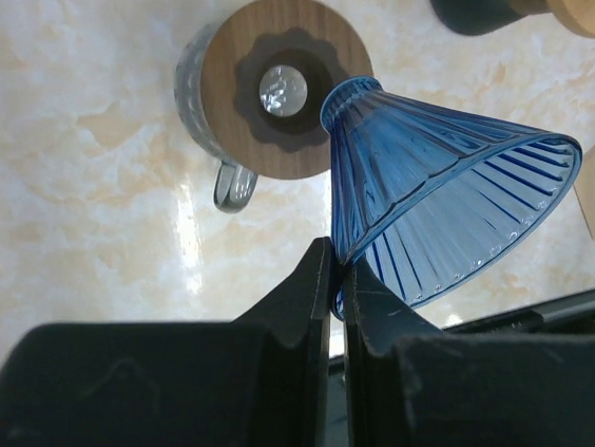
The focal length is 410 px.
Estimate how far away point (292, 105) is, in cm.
24.1
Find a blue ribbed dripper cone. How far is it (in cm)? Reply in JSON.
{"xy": [429, 187], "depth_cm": 10.4}
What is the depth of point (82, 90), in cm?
28.4
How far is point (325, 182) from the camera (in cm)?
36.9
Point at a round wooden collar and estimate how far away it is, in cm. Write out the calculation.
Pixel: (296, 32)
Edge pixels: (242, 163), (316, 2)
Span in pixels = √((316 − 242)² + (163 − 2)²) = 177 px
True span ≈ 9.6 cm
Depth = focal length × true span ÷ span in pixels = 410 × 9.6 ÷ 177 = 22.2 cm
